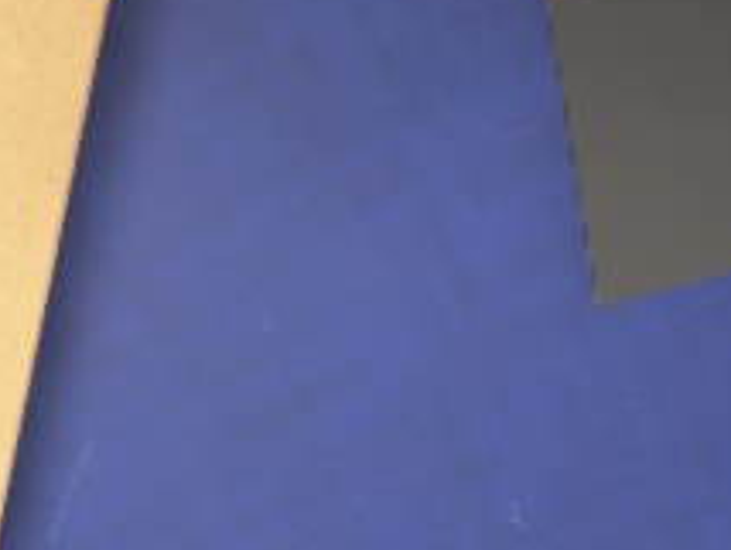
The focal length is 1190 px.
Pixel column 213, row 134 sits 208 millimetres from the camera.
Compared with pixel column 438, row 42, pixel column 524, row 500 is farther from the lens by 52 millimetres.
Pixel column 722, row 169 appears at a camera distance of 223 millimetres.
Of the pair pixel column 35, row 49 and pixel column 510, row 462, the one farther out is pixel column 510, row 462.
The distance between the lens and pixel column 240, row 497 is 247 millimetres.
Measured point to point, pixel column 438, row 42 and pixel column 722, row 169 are 57 millimetres apart.
